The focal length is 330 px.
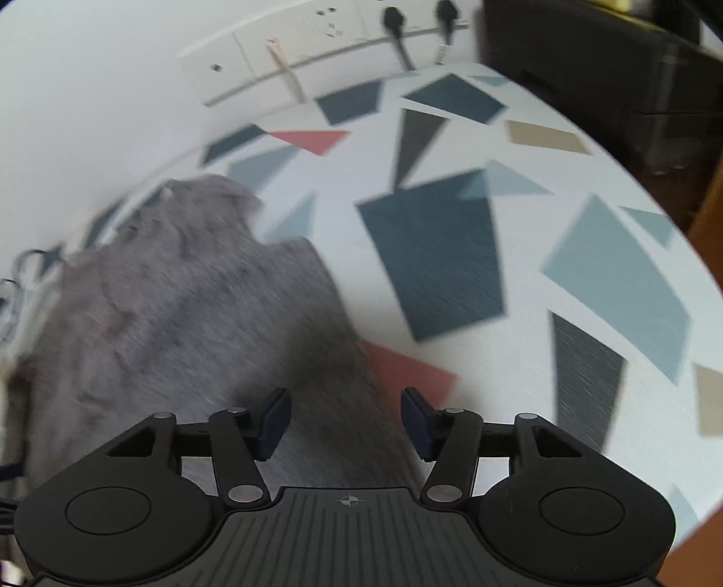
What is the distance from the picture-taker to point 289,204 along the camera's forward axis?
1.011 ft

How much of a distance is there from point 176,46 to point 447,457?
0.553m

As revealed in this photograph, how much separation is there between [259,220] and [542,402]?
277mm

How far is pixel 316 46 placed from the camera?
370 mm

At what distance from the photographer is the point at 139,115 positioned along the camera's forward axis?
39.0 cm

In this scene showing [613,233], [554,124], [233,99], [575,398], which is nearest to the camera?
[575,398]

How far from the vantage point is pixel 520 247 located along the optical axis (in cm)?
21.8

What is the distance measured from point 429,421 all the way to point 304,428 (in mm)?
104

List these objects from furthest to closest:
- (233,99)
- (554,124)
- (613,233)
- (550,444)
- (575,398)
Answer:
(233,99), (554,124), (613,233), (575,398), (550,444)

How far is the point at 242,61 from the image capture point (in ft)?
1.202

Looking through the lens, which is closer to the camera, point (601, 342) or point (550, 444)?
point (550, 444)

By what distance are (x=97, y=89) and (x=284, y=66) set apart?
0.972 ft

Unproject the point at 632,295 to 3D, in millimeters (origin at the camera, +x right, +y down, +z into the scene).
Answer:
(199, -15, 174)

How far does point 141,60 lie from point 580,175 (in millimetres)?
569

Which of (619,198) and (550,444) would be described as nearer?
(550,444)

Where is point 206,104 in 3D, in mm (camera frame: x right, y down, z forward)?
(-206, -318, 407)

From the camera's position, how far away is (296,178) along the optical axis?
32.8 cm

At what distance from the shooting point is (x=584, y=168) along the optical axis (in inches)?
9.34

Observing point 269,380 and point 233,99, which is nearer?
point 269,380

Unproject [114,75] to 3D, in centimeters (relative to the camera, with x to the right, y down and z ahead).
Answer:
(-34.3, -35.9, 32.0)

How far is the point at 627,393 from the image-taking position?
0.488 ft

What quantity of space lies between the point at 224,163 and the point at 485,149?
1.049 feet

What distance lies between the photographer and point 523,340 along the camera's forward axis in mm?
187
